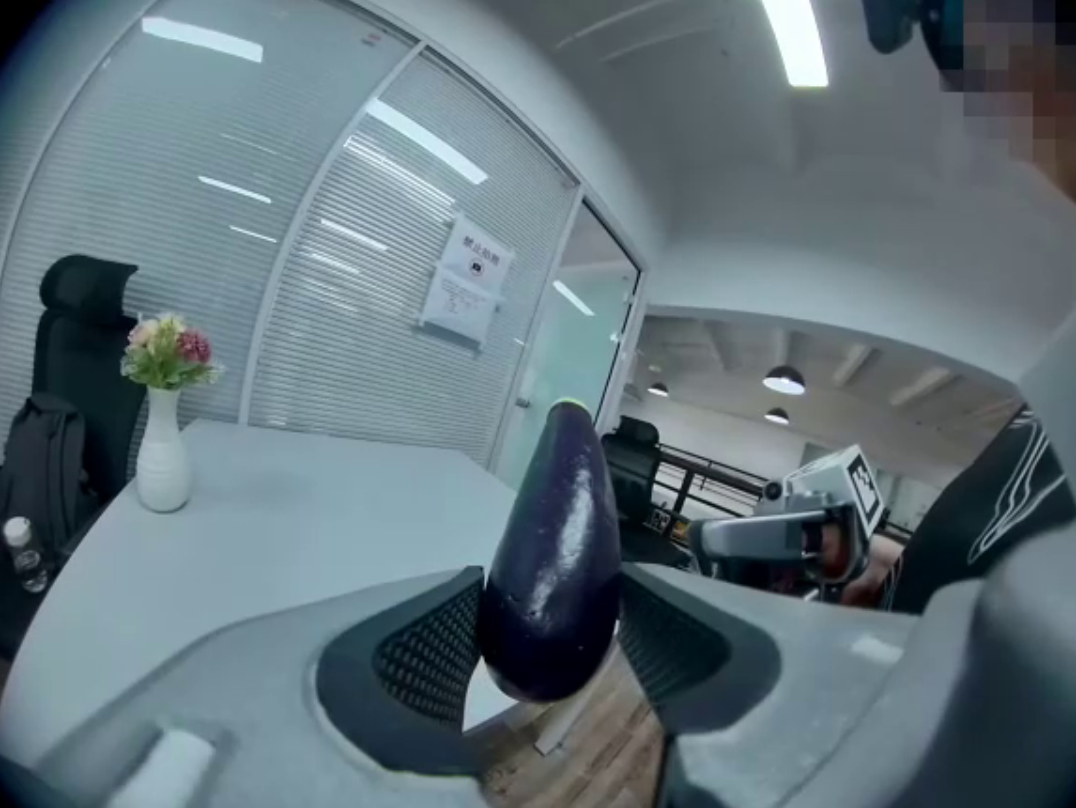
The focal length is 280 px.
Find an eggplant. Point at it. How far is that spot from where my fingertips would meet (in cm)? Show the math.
Where the fingertips would meet: pixel (579, 559), depth ≈ 11.0 cm
Eggplant: pixel (551, 594), depth ≈ 8.4 cm
Ahead = object depth - fingertip depth = 8.4 - 11.0 = -2.6 cm
Right of the fingertips ≈ -1.1 cm
Down from the fingertips ≈ 0.0 cm
Distance = √(ahead² + right² + down²) = √((-2.6)² + (-1.1)² + 0.0²) = 2.8 cm
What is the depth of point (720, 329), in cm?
434.6
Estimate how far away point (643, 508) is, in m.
1.899
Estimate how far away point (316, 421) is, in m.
0.841
